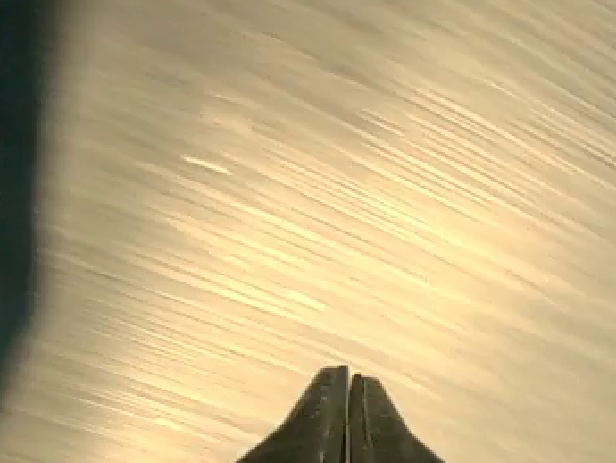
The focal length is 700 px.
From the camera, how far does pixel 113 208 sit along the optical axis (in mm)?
220

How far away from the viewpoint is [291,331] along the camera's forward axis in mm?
240

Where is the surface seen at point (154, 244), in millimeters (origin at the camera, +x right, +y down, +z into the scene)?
(-48, 4, 225)

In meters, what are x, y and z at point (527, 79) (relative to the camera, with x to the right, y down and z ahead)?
(0.065, -0.044, 0.206)

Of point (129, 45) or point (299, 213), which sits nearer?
point (129, 45)

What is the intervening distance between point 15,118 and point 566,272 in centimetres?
17.7

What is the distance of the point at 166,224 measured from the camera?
22.2cm

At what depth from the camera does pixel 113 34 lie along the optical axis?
0.20m

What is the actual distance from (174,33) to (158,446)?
0.15 metres

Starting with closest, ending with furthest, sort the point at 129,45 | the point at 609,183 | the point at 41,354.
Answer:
the point at 129,45 < the point at 609,183 < the point at 41,354

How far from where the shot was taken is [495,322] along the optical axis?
241mm

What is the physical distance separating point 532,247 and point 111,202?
0.14 meters

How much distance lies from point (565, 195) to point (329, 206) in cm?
7.6

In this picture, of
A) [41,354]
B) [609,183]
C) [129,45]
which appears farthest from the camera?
[41,354]

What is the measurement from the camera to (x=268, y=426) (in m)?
0.26

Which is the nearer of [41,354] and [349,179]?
[349,179]

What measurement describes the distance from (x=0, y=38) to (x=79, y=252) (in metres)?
0.07

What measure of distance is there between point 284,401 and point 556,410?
0.10 meters

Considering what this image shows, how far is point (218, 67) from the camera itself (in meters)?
0.20

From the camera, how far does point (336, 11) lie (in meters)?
0.20

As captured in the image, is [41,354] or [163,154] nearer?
[163,154]

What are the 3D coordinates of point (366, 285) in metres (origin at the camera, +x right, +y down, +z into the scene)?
(0.020, 0.018, 0.233)

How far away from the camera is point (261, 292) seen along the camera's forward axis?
23.3 centimetres
